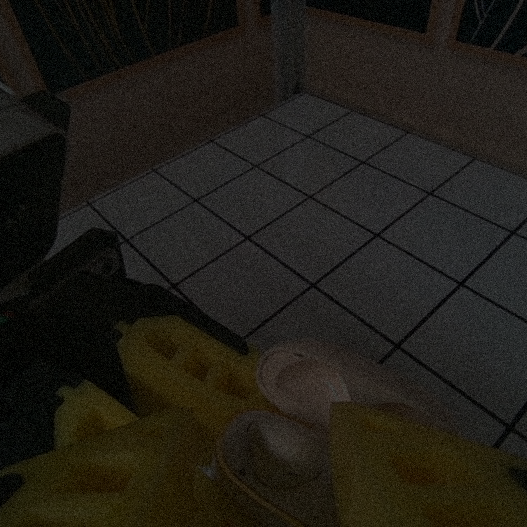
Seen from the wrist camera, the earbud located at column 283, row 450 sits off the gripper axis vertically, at 0.9 cm down.
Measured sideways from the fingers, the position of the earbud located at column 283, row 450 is 0.5 cm right.
